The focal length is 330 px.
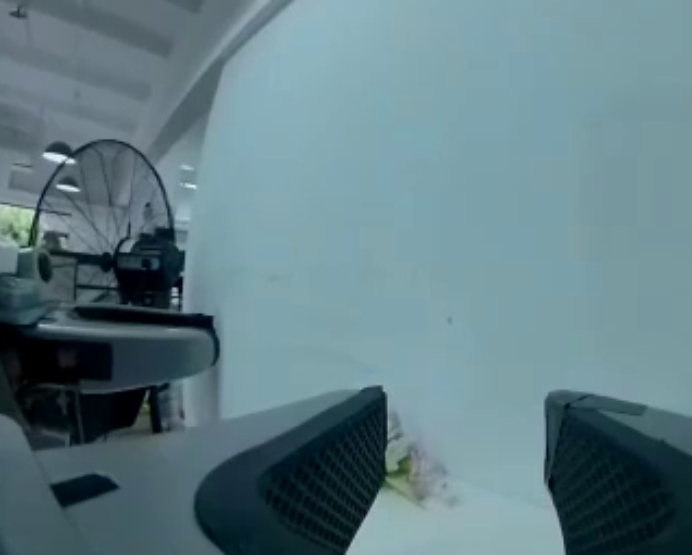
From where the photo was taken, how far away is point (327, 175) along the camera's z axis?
29.40 inches

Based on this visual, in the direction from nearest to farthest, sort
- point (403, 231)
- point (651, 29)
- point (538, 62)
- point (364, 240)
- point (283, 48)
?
point (651, 29) → point (538, 62) → point (403, 231) → point (364, 240) → point (283, 48)

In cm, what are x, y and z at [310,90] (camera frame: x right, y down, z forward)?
(-12.6, -50.8, 85.5)

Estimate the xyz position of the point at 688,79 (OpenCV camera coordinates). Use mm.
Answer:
(387, -234, 199)

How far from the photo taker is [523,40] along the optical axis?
378 millimetres

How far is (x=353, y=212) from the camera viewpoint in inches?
26.29

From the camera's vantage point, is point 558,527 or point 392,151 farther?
point 392,151

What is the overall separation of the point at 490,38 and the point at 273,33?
107.8 centimetres

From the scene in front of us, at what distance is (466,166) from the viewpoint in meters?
0.460

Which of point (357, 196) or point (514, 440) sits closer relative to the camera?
point (514, 440)

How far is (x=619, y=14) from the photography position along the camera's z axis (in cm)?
25.5

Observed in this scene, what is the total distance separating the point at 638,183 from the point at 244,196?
3.611 ft

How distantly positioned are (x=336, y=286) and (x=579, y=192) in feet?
1.639

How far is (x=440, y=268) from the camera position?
1.630ft

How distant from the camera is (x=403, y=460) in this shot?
0.451 metres

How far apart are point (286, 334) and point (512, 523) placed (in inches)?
25.28

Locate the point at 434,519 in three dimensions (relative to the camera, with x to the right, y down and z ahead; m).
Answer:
(0.092, 0.324, 0.385)

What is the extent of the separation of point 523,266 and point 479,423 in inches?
9.33

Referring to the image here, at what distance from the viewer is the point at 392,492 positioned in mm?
451

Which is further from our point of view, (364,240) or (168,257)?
(168,257)

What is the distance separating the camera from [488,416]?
422 millimetres

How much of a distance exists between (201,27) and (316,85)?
2314mm

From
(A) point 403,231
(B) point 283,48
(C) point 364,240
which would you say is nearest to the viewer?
(A) point 403,231
